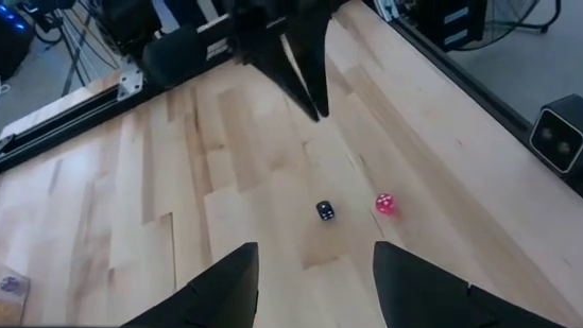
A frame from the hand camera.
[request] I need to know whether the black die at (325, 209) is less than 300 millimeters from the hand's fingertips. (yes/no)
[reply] yes
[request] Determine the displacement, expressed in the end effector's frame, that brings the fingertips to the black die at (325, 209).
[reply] right: 27 millimeters / down: 72 millimeters / forward: 211 millimeters
